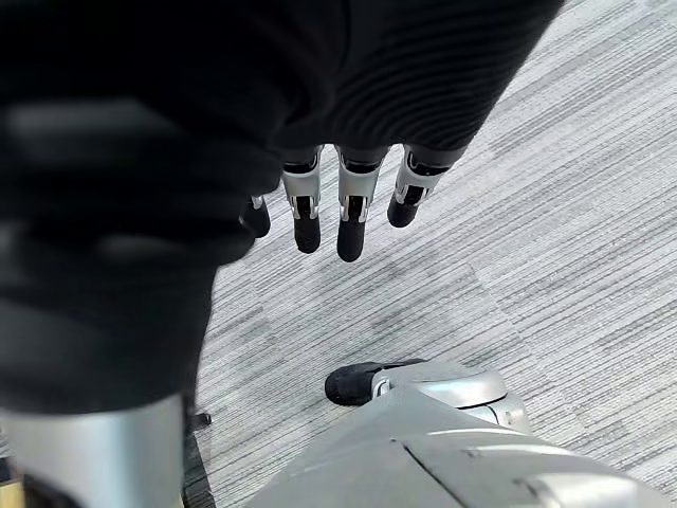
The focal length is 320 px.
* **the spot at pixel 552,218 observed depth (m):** 0.516
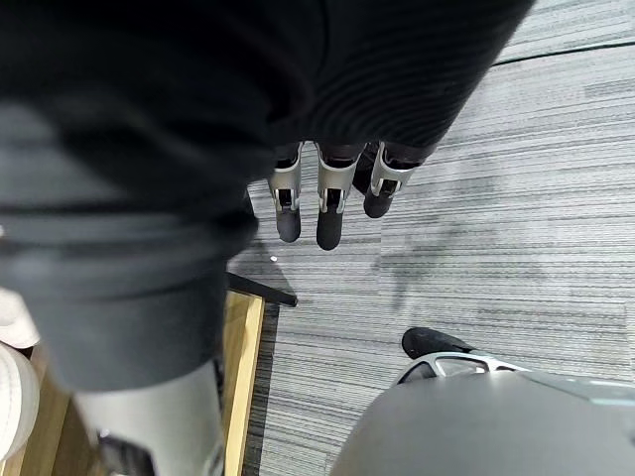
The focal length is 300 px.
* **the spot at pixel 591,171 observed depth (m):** 0.497
